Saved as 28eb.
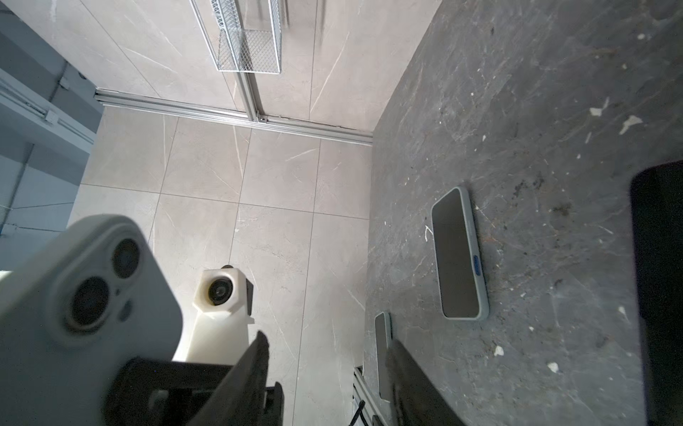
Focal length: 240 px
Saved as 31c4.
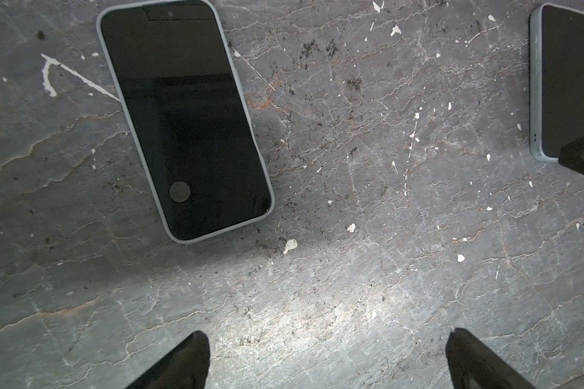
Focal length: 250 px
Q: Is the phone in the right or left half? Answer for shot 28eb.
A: right
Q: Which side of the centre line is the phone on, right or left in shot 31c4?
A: left
